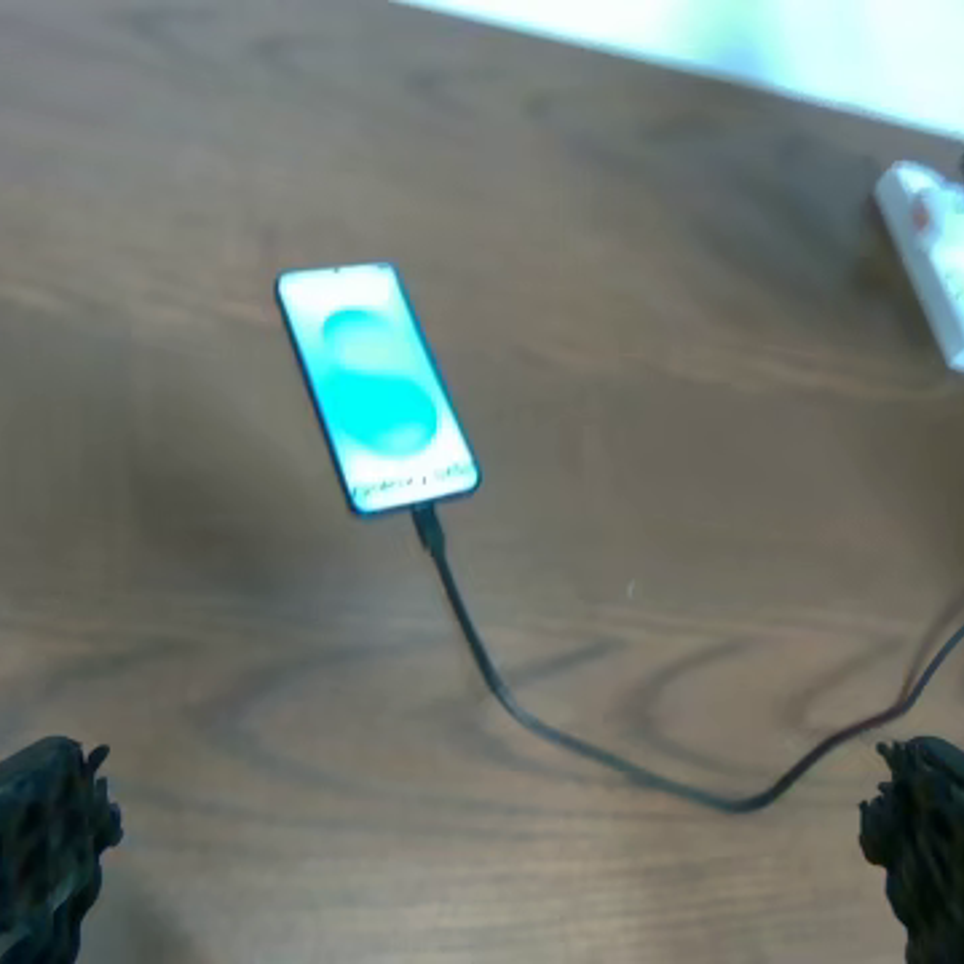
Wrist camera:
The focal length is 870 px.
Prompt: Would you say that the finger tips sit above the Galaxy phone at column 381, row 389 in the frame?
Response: No.

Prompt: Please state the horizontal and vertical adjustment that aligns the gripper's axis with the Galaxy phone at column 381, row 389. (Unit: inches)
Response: Left 2.2 inches and down 3.7 inches.

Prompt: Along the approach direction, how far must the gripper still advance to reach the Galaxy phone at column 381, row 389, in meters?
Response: 0.389 meters.

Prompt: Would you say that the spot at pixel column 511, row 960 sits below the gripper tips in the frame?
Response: Yes.

